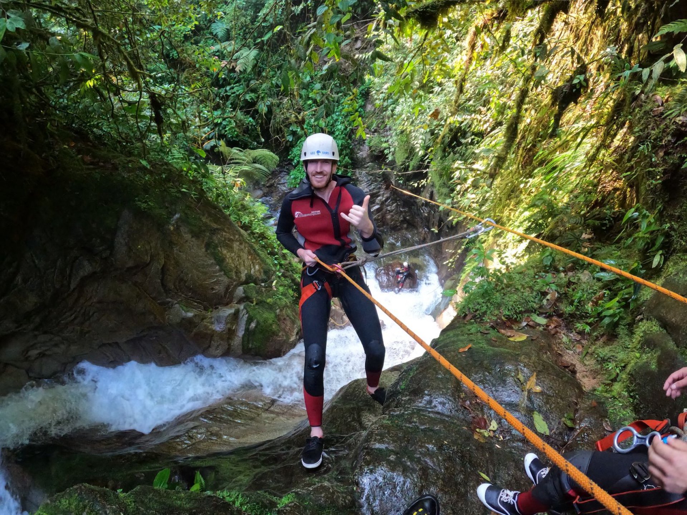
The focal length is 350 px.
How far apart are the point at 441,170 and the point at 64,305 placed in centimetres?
612

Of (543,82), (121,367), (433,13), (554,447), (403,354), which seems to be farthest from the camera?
(403,354)

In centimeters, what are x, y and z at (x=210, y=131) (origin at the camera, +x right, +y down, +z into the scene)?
(-145, -138, 384)

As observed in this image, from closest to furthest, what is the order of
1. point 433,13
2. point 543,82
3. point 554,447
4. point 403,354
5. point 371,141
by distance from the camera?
point 554,447, point 433,13, point 543,82, point 403,354, point 371,141

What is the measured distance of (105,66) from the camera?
2693 mm

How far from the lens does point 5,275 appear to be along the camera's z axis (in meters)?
3.85

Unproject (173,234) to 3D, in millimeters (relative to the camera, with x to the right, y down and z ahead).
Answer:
(-2381, -323, 4906)

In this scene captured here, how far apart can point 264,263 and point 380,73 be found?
12.7ft

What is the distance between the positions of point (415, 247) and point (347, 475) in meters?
1.62

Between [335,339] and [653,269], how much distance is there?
5006 mm

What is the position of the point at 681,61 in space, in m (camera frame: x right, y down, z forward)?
(2.42, -1.40, 2.51)

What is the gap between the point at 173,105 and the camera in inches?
146

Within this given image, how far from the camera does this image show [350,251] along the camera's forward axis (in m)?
3.09

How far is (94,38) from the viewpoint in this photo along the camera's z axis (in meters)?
2.65

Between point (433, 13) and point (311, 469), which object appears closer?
point (311, 469)

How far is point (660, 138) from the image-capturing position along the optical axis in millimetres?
2805

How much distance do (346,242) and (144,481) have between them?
8.87 feet

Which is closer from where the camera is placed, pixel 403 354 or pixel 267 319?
pixel 267 319

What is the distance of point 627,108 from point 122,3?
17.2 ft

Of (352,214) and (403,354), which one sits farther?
(403,354)

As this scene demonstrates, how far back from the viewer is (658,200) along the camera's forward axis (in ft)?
9.26

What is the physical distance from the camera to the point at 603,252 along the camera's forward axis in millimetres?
3283

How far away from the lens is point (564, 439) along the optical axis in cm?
237
